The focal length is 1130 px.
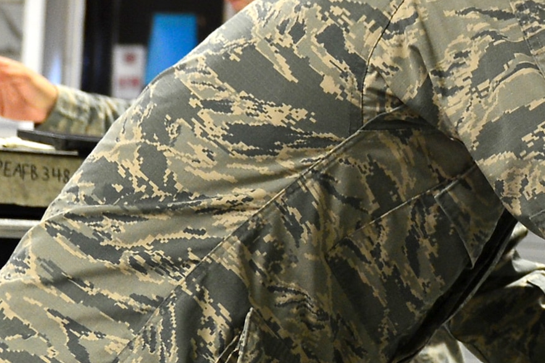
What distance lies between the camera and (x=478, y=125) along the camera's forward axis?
3.57 ft

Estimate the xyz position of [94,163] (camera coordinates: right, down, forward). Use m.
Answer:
(-0.21, -0.02, 1.32)

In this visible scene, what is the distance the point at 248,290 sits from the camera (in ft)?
3.95

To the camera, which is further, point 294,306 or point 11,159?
point 11,159

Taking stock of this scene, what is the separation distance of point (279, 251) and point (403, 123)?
19 centimetres

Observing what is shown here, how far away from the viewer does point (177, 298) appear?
1.21m

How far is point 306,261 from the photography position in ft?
3.97

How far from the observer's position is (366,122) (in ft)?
3.92

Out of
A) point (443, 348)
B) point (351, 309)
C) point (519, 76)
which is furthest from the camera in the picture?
point (443, 348)

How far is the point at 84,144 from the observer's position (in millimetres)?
2329

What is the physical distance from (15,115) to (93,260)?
1.58m

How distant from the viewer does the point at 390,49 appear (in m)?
1.15

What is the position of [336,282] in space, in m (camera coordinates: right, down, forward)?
(0.07, 0.11, 1.25)

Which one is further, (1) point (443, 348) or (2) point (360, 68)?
(1) point (443, 348)

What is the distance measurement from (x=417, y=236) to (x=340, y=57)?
225 mm

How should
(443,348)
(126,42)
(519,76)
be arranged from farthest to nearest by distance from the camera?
(126,42) > (443,348) > (519,76)

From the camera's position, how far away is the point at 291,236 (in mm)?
1212

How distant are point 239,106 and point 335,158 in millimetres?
120

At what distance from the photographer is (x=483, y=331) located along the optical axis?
1658 millimetres

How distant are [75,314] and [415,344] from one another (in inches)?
16.0

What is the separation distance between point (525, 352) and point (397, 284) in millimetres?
443

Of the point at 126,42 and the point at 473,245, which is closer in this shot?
the point at 473,245

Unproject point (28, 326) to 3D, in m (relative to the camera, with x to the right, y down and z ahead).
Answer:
(-0.28, 0.17, 1.30)
